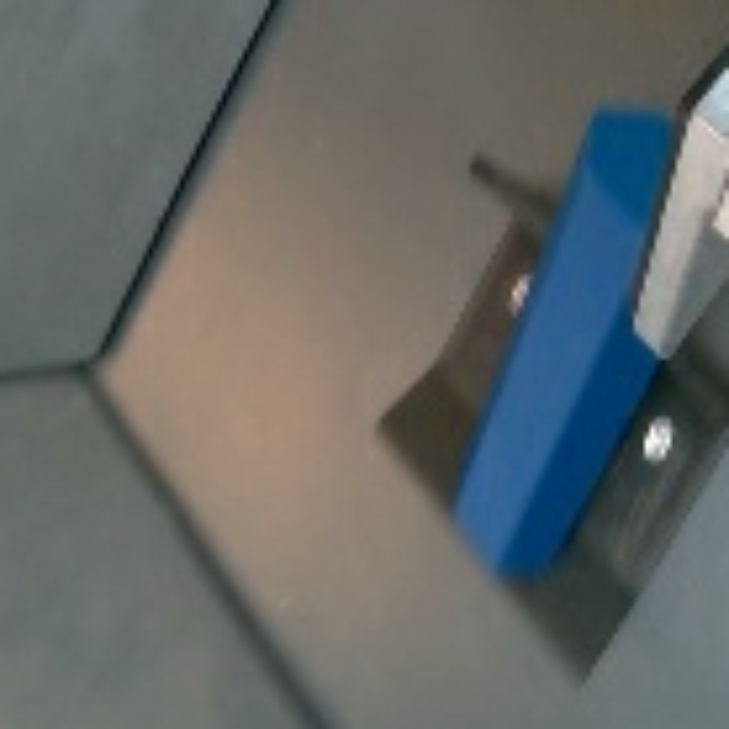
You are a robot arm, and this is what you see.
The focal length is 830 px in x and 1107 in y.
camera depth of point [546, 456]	29.3 cm
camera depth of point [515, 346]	29.4 cm
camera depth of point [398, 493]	41.1 cm
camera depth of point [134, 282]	49.5 cm
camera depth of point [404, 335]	40.9 cm
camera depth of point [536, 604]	34.2 cm
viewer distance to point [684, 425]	33.9 cm
